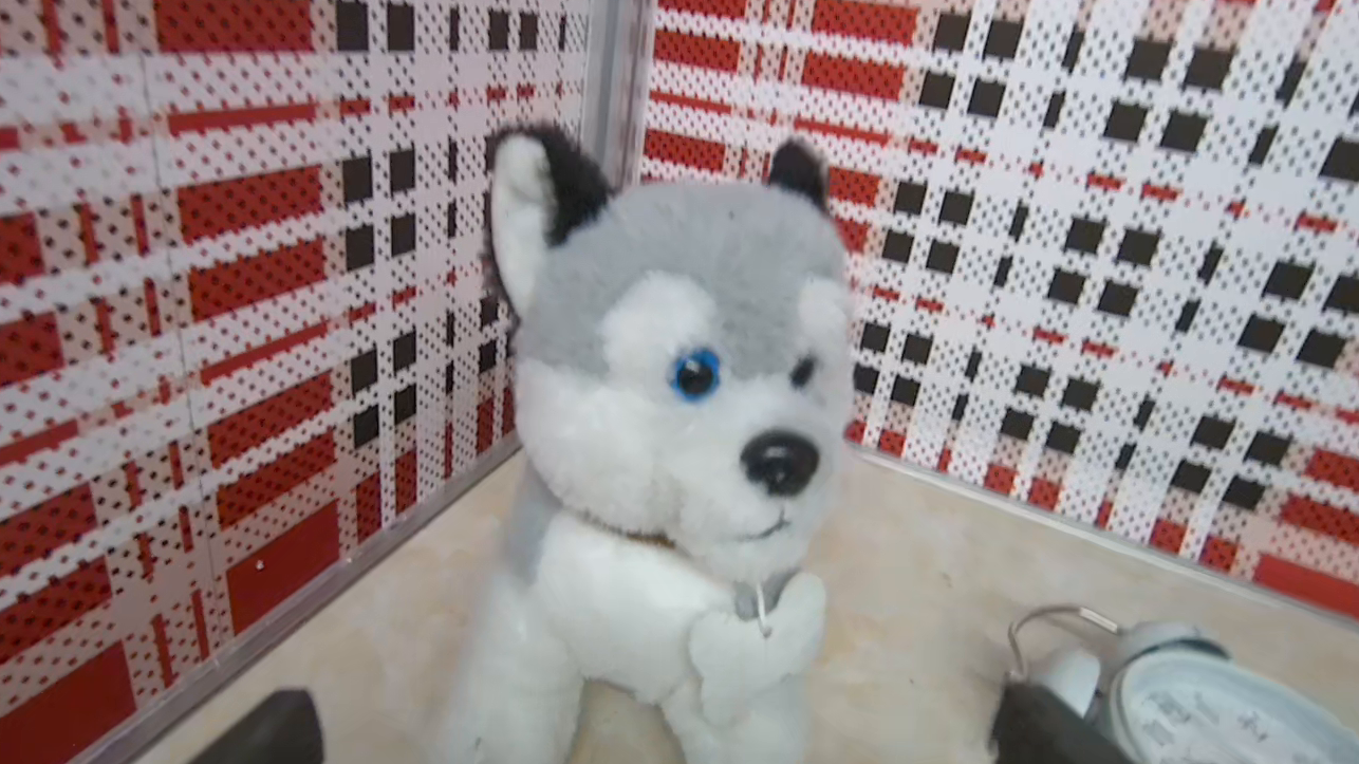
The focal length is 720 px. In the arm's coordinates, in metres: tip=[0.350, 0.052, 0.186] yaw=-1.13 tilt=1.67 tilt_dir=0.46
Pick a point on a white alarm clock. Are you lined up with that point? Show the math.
White alarm clock: at (1260, 762)
Spot straight below the gripper: below the picture
Gap right in the picture ≈ 0.248 m
Gap up in the picture ≈ 0.125 m
Picture right, in the arm's axes = (cos(yaw), sin(yaw)) = (cos(-1.13), sin(-1.13)) = (0.427, -0.904)
Picture up, in the arm's axes = (-sin(yaw), cos(yaw)) = (0.904, 0.427)
Move = gap right × picture right + gap up × picture up = 0.248 × (0.427, -0.904) + 0.125 × (0.904, 0.427) = (0.219, -0.171) m
Target = tip + move = (0.350, 0.052) + (0.219, -0.171) = (0.569, -0.119) m
Length of the move = √(0.219² + (-0.171)²) = 0.278 m
Lined up (within 0.02 m)? 0.278 ≥ 0.02, so no
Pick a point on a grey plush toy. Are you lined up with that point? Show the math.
Grey plush toy: at (675, 291)
Spot straight below the gripper: below the picture
Gap right in the picture ≈ 0.003 m
Gap up in the picture ≈ 0.108 m
Picture right, in the arm's axes = (cos(yaw), sin(yaw)) = (cos(-1.13), sin(-1.13)) = (0.427, -0.904)
Picture up, in the arm's axes = (-sin(yaw), cos(yaw)) = (0.904, 0.427)
Move = gap right × picture right + gap up × picture up = 0.003 × (0.427, -0.904) + 0.108 × (0.904, 0.427) = (0.099, 0.043) m
Target = tip + move = (0.350, 0.052) + (0.099, 0.043) = (0.449, 0.095) m
Length of the move = √(0.099² + 0.043²) = 0.108 m
Lined up (within 0.02 m)? 0.108 ≥ 0.02, so no
